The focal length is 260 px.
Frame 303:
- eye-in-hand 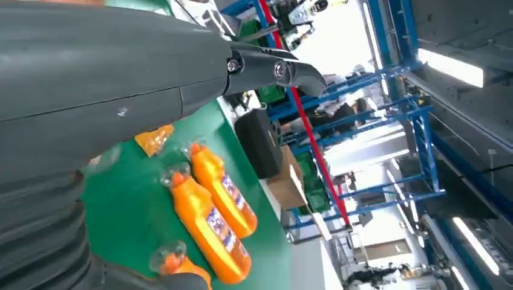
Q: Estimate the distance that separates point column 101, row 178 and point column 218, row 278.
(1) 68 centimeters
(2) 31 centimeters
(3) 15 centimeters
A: (2)
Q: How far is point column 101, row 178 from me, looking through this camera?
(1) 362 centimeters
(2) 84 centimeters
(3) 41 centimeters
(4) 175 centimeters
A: (3)
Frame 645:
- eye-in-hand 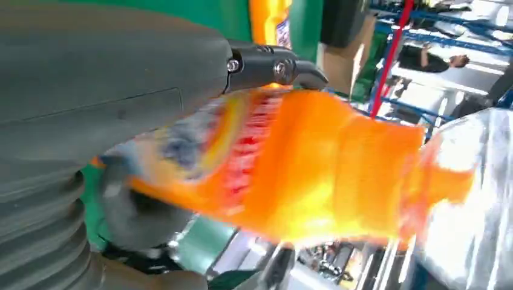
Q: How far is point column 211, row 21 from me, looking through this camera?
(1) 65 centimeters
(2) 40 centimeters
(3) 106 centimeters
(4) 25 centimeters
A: (2)
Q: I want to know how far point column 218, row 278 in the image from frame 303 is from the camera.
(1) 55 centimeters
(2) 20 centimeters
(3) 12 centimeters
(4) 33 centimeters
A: (1)
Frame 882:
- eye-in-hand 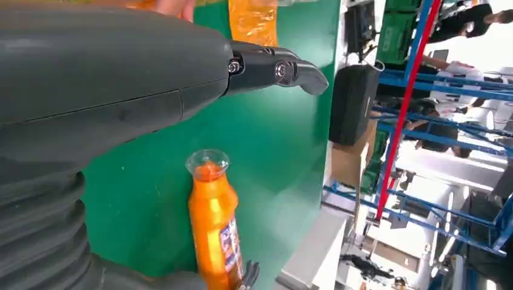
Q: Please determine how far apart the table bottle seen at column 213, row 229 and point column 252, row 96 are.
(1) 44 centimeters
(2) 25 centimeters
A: (2)
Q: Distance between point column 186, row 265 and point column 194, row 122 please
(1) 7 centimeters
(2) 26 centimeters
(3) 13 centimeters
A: (2)
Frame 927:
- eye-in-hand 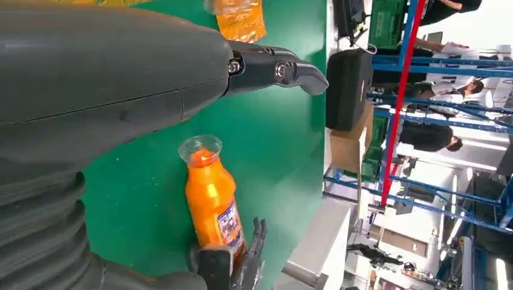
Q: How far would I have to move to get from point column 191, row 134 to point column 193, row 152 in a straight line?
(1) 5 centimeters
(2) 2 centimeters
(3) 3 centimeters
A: (1)
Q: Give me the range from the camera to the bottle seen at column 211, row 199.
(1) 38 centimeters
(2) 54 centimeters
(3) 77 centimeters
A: (1)
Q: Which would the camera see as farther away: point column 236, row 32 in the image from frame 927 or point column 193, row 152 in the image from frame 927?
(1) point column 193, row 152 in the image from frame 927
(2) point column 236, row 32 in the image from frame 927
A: (2)
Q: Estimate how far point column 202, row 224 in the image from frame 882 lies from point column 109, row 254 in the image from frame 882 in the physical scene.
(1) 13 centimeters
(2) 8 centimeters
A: (1)
